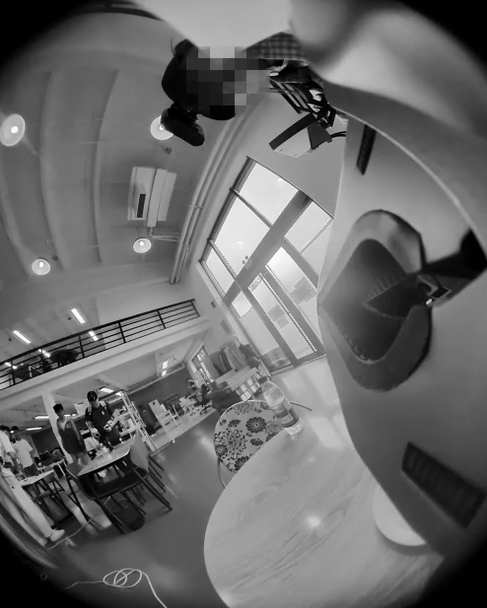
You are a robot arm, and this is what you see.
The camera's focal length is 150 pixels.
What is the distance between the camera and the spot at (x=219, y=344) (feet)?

14

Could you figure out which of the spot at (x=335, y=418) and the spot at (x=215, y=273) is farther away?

spot at (x=215, y=273)

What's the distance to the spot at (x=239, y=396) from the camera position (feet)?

8

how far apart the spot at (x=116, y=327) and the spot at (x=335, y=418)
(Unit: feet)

16

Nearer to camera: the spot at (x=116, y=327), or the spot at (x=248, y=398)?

spot at (x=248, y=398)

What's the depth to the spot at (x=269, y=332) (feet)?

11

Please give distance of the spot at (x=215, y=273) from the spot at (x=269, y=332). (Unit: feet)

7

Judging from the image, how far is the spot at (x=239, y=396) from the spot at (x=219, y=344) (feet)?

7

